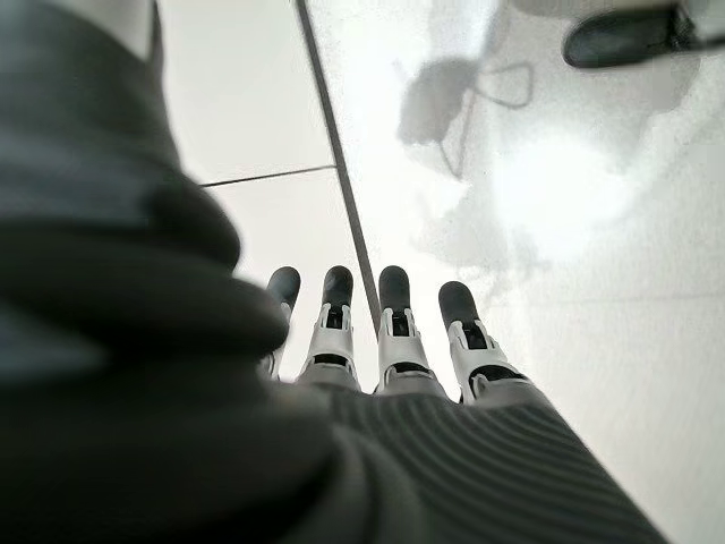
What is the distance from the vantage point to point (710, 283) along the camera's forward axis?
1.372 feet

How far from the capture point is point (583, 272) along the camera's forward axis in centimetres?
47.8

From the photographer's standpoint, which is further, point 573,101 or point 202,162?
point 573,101

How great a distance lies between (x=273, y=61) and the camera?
0.397 meters

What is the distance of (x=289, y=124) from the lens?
415mm

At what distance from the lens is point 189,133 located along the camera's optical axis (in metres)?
0.289

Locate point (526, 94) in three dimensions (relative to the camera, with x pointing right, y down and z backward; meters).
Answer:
(0.253, -0.237, -0.439)

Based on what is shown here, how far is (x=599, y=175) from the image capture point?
43.4cm

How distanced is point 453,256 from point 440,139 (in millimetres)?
181

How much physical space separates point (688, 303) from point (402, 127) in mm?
459

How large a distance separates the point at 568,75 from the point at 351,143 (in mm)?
297

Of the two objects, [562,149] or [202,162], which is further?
[562,149]

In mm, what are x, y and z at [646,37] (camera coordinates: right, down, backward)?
(350, -265, -361)

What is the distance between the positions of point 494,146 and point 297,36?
0.310 metres

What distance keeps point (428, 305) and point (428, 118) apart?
0.992 feet

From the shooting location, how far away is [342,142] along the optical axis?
55.4 cm

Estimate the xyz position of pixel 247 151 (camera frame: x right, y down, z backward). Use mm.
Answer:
(-89, -127, -346)

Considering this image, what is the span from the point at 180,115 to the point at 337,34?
344mm

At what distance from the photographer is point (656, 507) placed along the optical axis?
53.4 cm

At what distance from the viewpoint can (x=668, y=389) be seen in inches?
18.95
